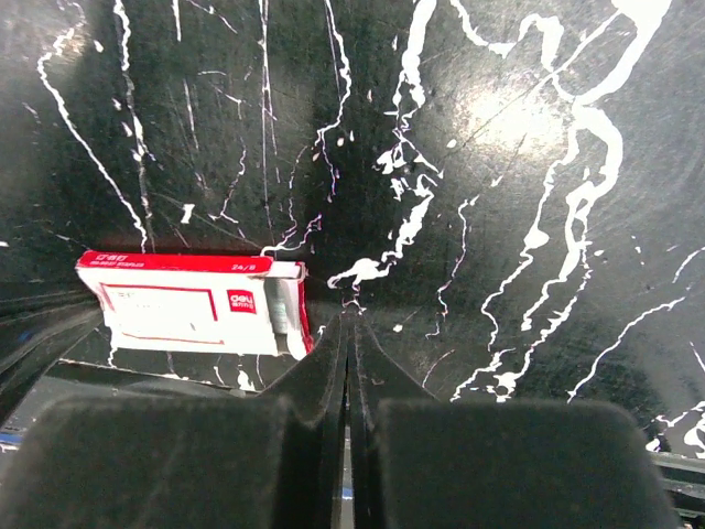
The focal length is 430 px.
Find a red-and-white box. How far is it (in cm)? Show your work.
Pixel: (199, 303)
Edges: (98, 296), (304, 309)
Apparent span = √((304 - 98)² + (309 - 296)²) = 206 px
Actual span ≈ 7.4 cm
Depth = focal length · actual span / apparent span = 430 · 7.4 / 206 = 15.4 cm
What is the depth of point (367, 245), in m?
0.15
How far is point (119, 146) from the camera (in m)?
0.13
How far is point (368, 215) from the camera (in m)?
0.14
